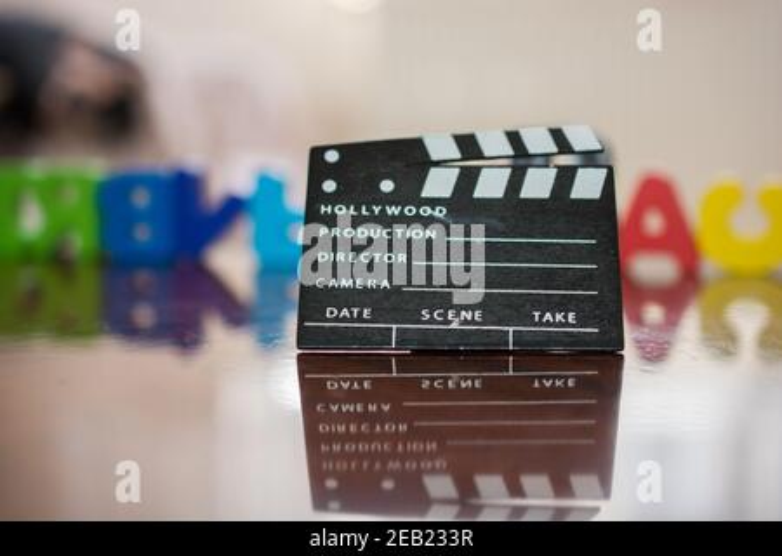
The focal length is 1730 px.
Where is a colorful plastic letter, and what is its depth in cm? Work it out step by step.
Location: (669, 231)
Opposite edges: (642, 181), (682, 273)
Size in the image = √((682 - 642)² + (273 - 181)²) = 100 px
True size ≈ 3.3 cm
Depth = focal length · true size / size in the image = 1730 · 3.3 / 100 = 57.1 cm
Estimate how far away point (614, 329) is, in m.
0.326
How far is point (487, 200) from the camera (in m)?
0.330
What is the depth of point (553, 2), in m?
0.795
